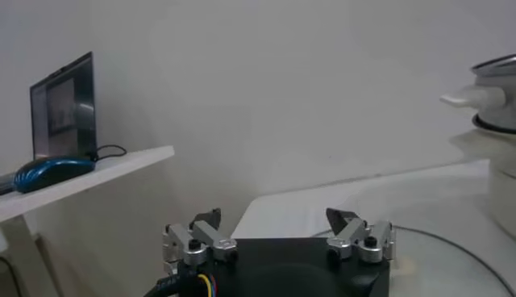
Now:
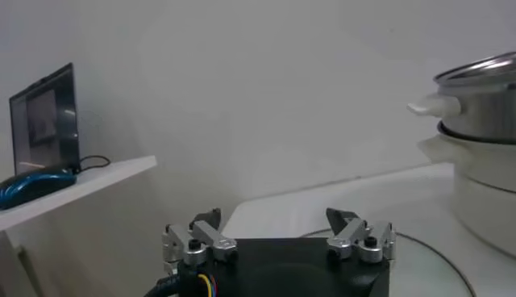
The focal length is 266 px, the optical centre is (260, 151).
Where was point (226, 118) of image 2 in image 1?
[242, 111]
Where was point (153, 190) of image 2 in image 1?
[167, 182]
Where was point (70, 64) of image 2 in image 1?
[90, 53]
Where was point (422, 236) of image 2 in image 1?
[451, 237]
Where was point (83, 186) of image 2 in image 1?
[101, 173]
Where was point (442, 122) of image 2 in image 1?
[478, 116]
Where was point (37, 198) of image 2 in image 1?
[56, 184]
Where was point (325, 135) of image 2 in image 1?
[344, 130]
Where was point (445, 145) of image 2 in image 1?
[483, 140]
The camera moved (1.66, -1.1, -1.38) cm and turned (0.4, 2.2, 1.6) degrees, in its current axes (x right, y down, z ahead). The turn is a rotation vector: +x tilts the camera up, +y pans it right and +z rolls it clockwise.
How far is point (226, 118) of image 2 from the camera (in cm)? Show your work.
Same point in image 1: (242, 111)
Lens distortion: small
Corrected for the turn = (242, 111) rotated by (-0.4, -2.2, -1.6) degrees = (231, 113)
Disparity in x = 231 - 226 = 5 px, too small to triangulate
Depth by eye ≈ 71.1 cm
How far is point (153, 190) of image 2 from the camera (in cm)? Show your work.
Same point in image 1: (167, 182)
Lens distortion: small
Corrected for the turn = (167, 182) rotated by (-0.4, -2.2, -1.6) degrees = (156, 187)
Disparity in x = 156 - 153 = 3 px, too small to triangulate
Depth by eye ≈ 80.8 cm
